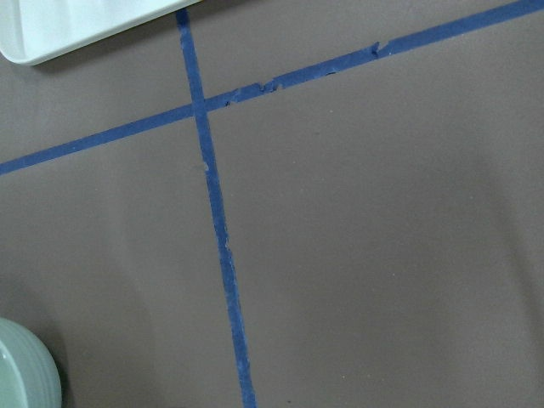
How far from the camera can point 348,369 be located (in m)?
0.251

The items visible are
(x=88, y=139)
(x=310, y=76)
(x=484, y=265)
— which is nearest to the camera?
(x=484, y=265)

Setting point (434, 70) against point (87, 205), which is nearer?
point (434, 70)

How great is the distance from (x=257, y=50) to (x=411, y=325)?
8.37 inches

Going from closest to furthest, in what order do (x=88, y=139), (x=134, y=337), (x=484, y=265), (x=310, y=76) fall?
(x=484, y=265) < (x=310, y=76) < (x=134, y=337) < (x=88, y=139)

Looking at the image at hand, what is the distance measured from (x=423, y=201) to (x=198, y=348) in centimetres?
18.4

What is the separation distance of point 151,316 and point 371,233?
0.562 ft

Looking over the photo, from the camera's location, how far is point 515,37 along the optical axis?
0.237 m

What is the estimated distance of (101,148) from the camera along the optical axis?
1.027 feet

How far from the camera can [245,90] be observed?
283mm

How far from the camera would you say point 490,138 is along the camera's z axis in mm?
237

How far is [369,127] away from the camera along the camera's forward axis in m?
0.257

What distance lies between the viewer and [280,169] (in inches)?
10.70

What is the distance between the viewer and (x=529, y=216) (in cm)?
23.0

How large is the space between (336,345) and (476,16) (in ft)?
0.740

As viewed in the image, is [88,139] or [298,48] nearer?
[298,48]

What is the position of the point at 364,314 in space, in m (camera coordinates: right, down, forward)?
(0.058, 0.072, 0.251)

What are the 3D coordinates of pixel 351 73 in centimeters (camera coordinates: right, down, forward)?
(5.2, -8.6, 26.3)

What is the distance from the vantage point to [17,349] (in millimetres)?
265

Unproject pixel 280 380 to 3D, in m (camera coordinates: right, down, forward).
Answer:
(0.005, 0.119, 0.263)

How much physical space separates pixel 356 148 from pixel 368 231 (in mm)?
55

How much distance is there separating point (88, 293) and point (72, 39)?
204mm

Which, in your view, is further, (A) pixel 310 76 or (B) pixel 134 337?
(B) pixel 134 337
